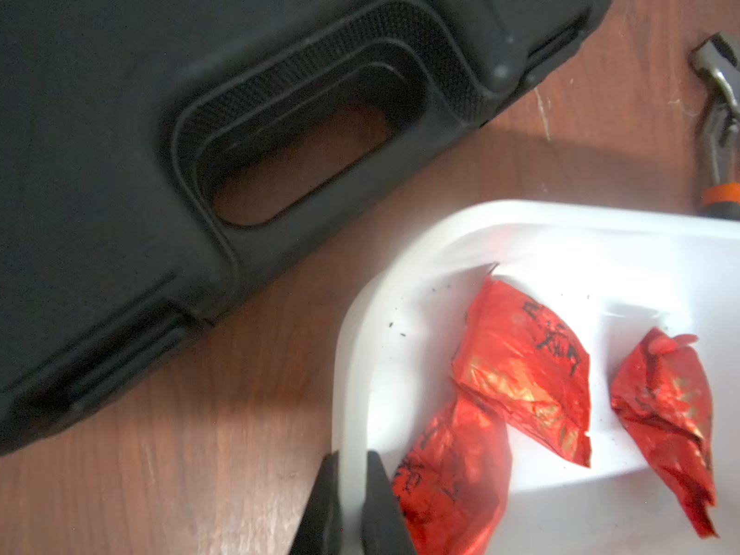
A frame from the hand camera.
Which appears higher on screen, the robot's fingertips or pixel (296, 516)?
the robot's fingertips

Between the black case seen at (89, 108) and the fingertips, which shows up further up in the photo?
the black case seen at (89, 108)

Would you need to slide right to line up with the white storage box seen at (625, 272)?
yes

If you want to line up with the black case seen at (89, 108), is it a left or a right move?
left

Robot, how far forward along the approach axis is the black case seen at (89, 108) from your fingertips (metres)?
around 0.016 m

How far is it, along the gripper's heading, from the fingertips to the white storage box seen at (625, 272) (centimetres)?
around 9.8 cm

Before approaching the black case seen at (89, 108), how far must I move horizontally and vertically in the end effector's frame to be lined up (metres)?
0.059 m to the left; 0.090 m up

